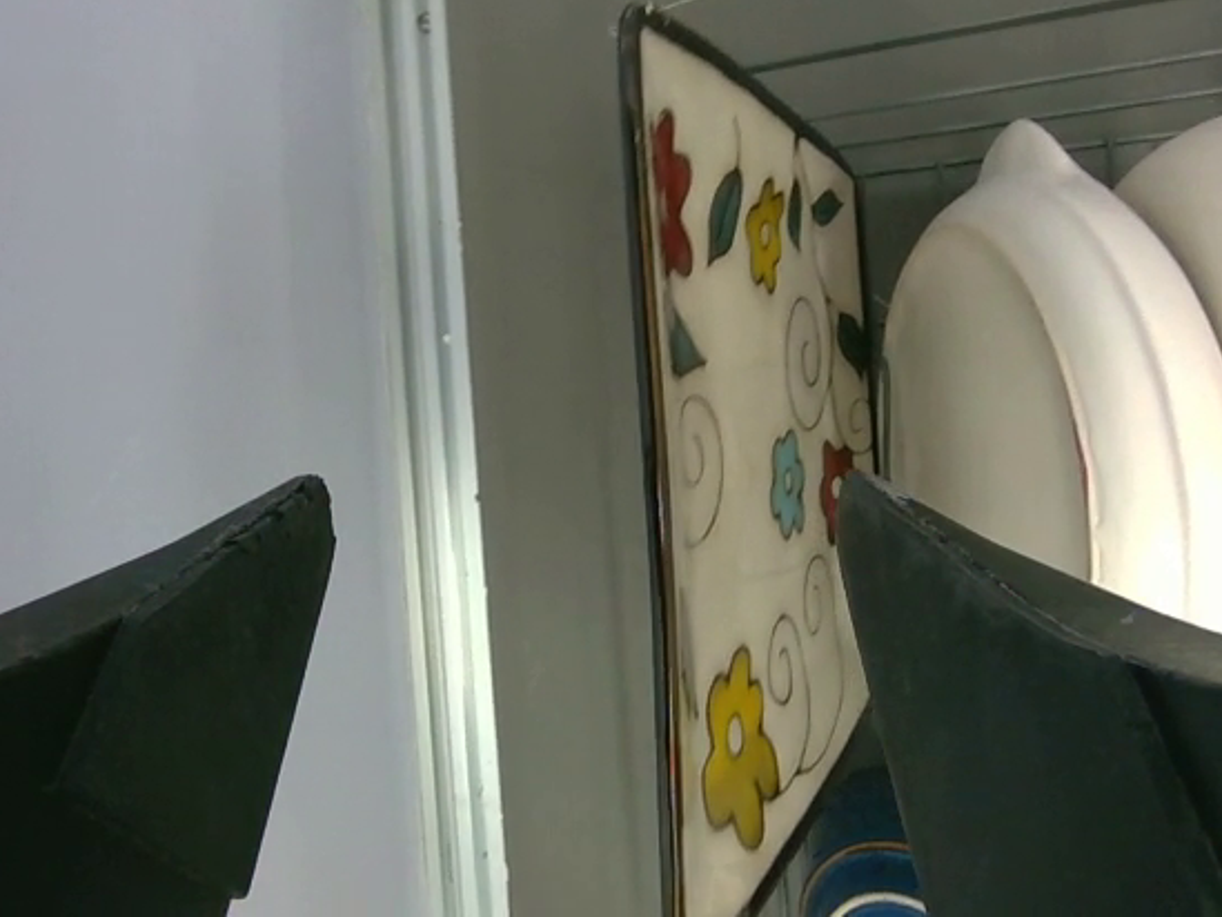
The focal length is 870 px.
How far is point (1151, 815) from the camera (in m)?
0.065
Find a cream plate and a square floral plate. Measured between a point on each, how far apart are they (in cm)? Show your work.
Cream plate: at (1065, 417), depth ≈ 20.6 cm
Square floral plate: at (753, 337), depth ≈ 25.3 cm
Gap across the image ≈ 6.8 cm
Depth gap = 25.3 - 20.6 = 4.7 cm
Straight-line distance = √(gap across the image² + depth gap²) = √(6.8² + 4.7²) = 8.3 cm
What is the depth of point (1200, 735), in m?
0.060
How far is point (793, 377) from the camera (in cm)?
28.6
